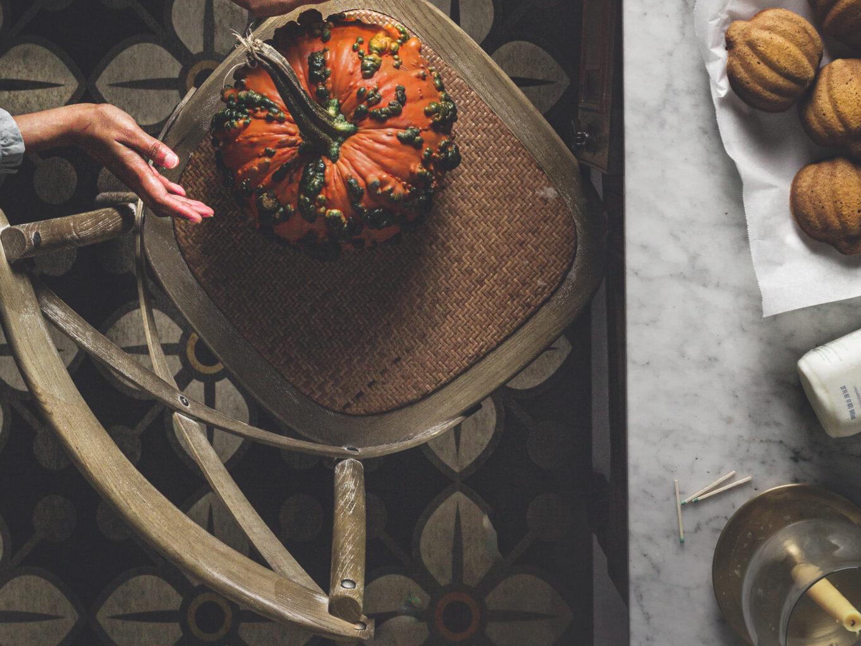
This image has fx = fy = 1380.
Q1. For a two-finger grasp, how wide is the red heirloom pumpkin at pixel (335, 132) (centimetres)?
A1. 22

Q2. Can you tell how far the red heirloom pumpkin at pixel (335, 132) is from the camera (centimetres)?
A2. 124

